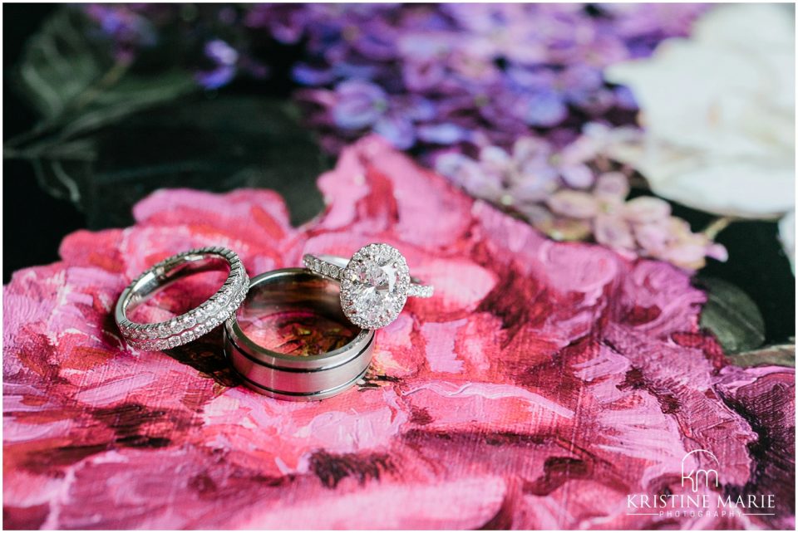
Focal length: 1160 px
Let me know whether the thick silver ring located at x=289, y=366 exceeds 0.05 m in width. no
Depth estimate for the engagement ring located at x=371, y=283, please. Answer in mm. 171 mm from the camera.
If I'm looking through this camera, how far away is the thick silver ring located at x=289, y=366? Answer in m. Close to 0.162 m.
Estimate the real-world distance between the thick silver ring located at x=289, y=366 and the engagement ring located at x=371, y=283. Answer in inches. I'd say 0.7 in.
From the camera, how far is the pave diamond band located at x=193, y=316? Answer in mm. It's 166 mm away.
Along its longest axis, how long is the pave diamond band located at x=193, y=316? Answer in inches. Around 0.8 in long.
